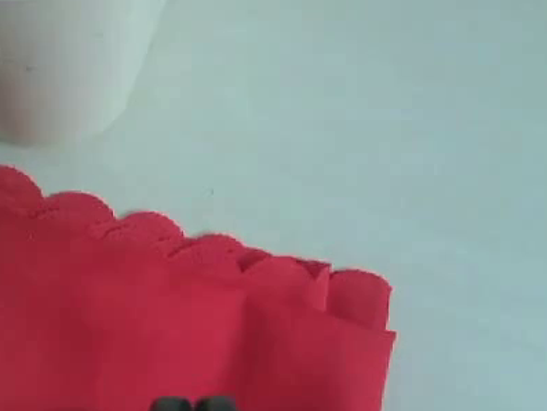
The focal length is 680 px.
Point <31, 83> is 78mm above the table.
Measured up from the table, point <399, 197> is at 0mm.
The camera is 325mm above the table.
